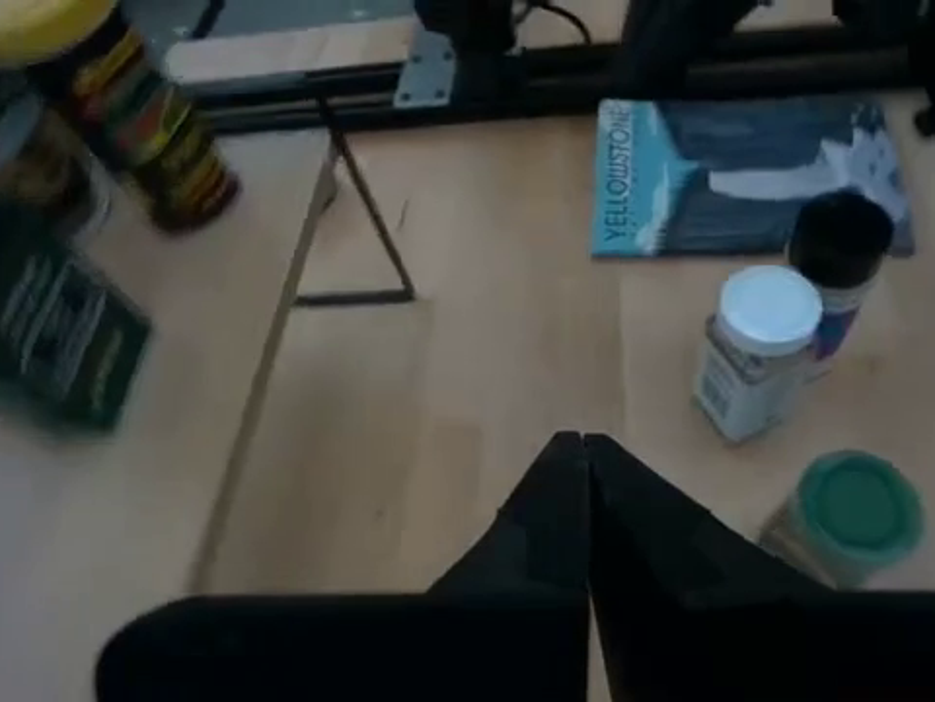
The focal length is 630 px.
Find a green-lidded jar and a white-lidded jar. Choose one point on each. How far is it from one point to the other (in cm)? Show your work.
Green-lidded jar: pixel (844, 529), depth: about 23.1 cm
White-lidded jar: pixel (762, 324), depth: about 28.5 cm
Gap across the image: about 7.9 cm
Depth gap = 28.5 - 23.1 = 5.4 cm
Total distance = sqrt(gap across the image^2 + depth gap^2) = sqrt(7.9^2 + 5.4^2) = 9.6 cm
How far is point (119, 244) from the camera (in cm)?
31.3
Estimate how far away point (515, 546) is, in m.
0.07
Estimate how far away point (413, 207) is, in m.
0.51
